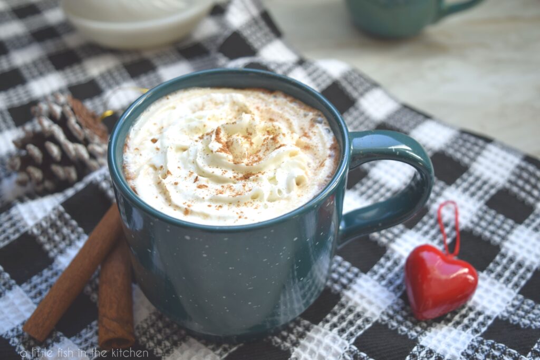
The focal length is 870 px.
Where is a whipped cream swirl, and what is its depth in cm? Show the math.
Position in the image: (229, 154)
Edges: (124, 156), (337, 153)
Span in pixels = sqrt((337 - 124)^2 + (156 - 153)^2) = 213 px
Real span ≈ 8.0 cm
Distance from the camera = focal length * real span / span in pixels = 870 * 8.0 / 213 = 32.7 cm
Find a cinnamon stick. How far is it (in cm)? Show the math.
Position in the image: (74, 275)
Edges: (32, 336), (118, 212)
Span in pixels = sqrt((118 - 32)^2 + (336 - 212)^2) = 151 px
Real span ≈ 6.1 cm
Distance from the camera = focal length * real span / span in pixels = 870 * 6.1 / 151 = 35.1 cm
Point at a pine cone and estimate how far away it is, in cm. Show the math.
Position in the image: (59, 144)
Edges: (23, 185), (88, 110)
Span in pixels = sqrt((88 - 23)^2 + (185 - 110)^2) = 99 px
Real span ≈ 4.6 cm
Distance from the camera = focal length * real span / span in pixels = 870 * 4.6 / 99 = 40.4 cm
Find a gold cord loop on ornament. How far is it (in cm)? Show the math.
Position in the image: (110, 96)
Edges: (99, 116), (140, 86)
Span in pixels = sqrt((140 - 99)^2 + (116 - 86)^2) = 51 px
Real span ≈ 2.5 cm
Distance from the camera = focal length * real span / span in pixels = 870 * 2.5 / 51 = 42.6 cm
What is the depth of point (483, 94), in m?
0.485
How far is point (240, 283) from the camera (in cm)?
31.0
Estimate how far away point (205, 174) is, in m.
0.322
